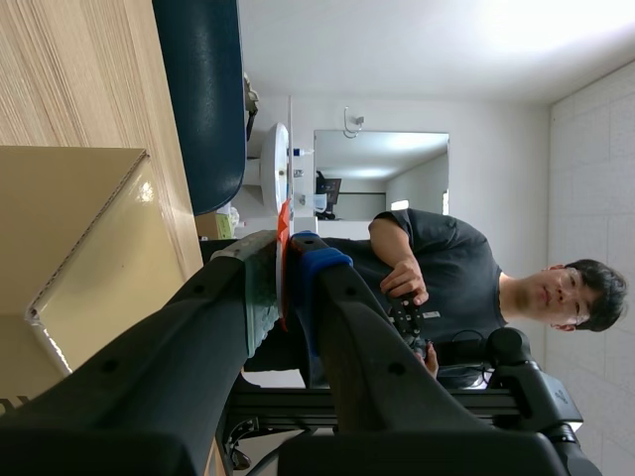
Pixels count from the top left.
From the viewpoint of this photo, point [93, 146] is 1.0 feet away.
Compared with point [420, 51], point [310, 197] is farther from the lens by 2.5 feet.
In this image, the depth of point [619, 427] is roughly 7.0 feet.
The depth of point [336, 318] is 0.3 feet.
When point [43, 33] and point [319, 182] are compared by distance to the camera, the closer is point [43, 33].
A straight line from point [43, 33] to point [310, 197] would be 8.3 feet long.
